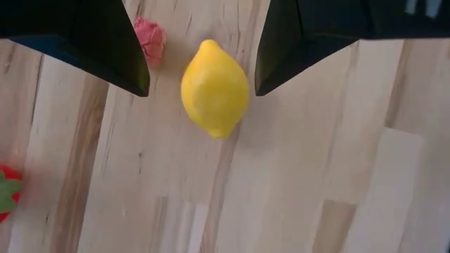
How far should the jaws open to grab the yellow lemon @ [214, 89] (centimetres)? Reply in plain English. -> The estimated width of the yellow lemon @ [214, 89] is 4.3cm.
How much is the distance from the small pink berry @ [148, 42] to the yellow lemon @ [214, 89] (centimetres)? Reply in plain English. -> The yellow lemon @ [214, 89] lies at a distance from the small pink berry @ [148, 42] of about 5.3cm.
